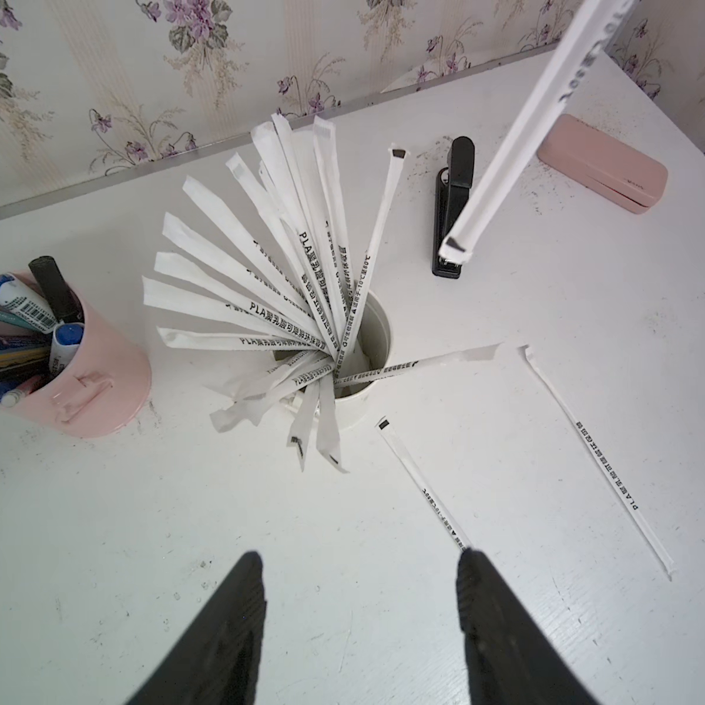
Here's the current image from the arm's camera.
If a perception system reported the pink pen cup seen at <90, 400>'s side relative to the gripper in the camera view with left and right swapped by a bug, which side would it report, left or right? Right
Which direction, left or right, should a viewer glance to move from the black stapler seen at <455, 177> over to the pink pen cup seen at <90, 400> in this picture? Left
